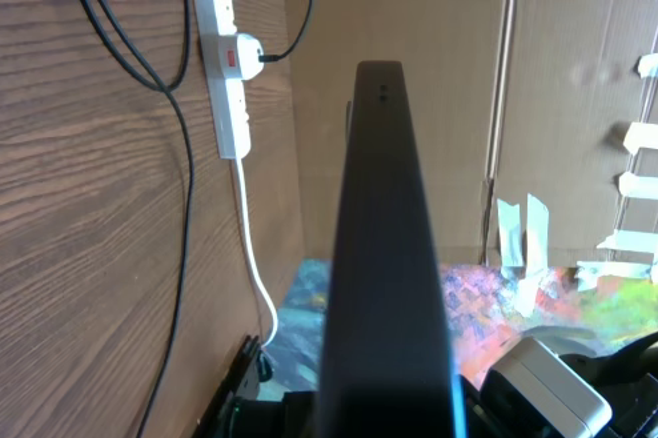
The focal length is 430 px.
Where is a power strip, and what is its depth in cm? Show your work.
Pixel: (231, 48)
Edge pixels: (207, 81), (259, 72)
Apparent size = sqrt((259 - 207)^2 + (81 - 72)^2) = 53 px
Real size: about 6.4 cm
Distance from the camera = focal length * real size / apparent size = 430 * 6.4 / 53 = 51.9 cm
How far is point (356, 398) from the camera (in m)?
0.048
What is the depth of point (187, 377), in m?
0.491
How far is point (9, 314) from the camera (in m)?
0.268
